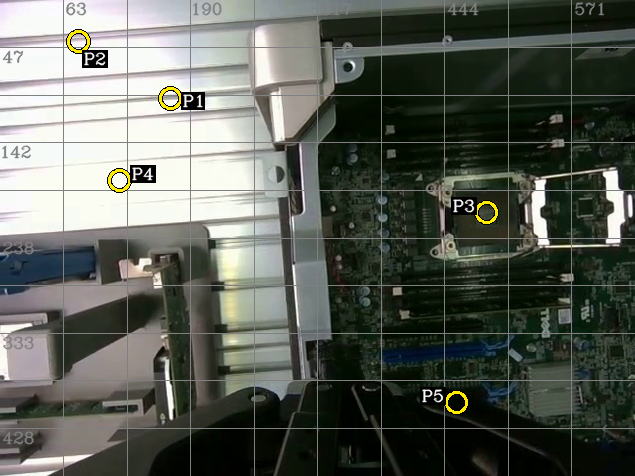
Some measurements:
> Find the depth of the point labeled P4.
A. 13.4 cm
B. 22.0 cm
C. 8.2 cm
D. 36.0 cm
D
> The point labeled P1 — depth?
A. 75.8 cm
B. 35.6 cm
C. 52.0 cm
B
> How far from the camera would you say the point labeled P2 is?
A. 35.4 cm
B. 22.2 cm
A
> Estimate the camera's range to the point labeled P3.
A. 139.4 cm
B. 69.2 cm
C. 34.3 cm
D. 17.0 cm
C
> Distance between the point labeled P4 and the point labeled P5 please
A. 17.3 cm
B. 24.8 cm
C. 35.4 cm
C
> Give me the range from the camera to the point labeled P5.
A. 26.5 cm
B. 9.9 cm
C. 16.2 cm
B
